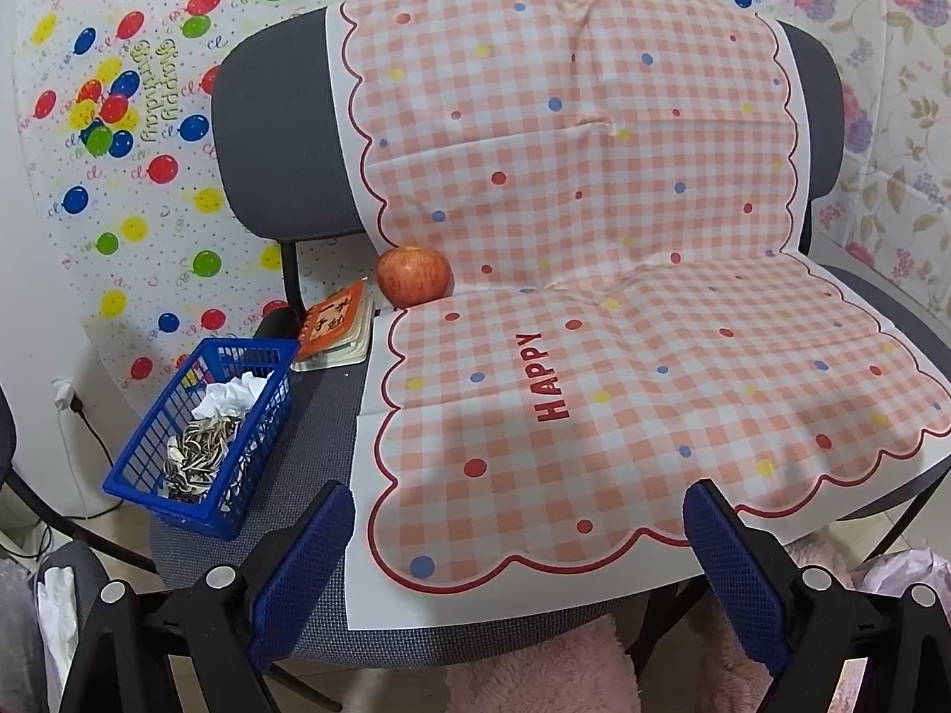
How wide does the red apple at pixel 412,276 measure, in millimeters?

81 mm.

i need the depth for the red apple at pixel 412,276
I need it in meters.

0.44 m.

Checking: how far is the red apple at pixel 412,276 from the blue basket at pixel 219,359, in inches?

8 in.

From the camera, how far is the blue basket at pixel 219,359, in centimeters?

32 cm.

